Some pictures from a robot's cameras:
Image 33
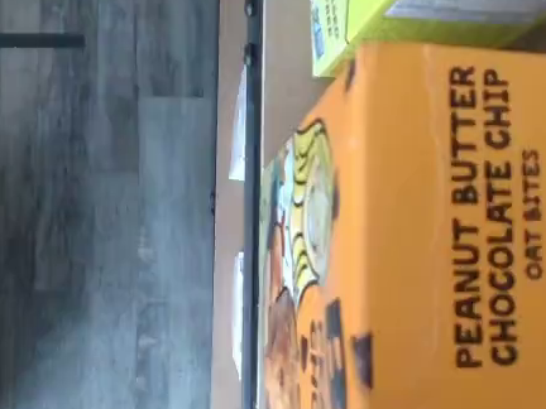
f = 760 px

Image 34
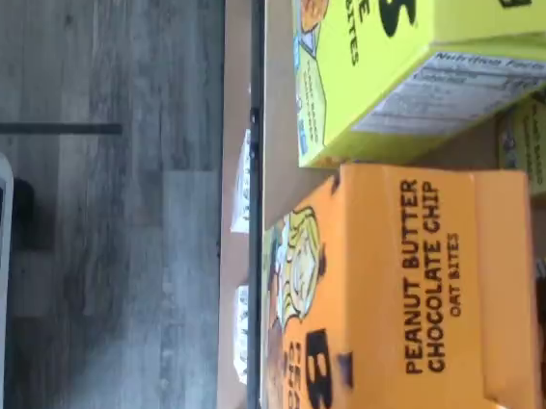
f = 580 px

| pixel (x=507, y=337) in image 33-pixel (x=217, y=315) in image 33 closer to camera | pixel (x=507, y=337) in image 33 |
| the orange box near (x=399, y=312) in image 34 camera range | 13.7 centimetres |
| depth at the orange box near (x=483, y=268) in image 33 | 11.8 centimetres |
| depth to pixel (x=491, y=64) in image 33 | 12.0 centimetres |
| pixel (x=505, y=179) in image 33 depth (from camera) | 11.9 centimetres |
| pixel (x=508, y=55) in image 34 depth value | 15.7 centimetres |
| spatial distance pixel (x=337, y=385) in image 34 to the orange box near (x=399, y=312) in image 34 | 2.3 centimetres |
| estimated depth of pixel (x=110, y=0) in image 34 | 106.1 centimetres |
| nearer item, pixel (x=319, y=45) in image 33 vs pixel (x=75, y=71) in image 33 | pixel (x=319, y=45) in image 33 |
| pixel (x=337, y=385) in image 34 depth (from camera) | 13.8 centimetres |
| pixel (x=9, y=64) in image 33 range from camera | 98.1 centimetres |
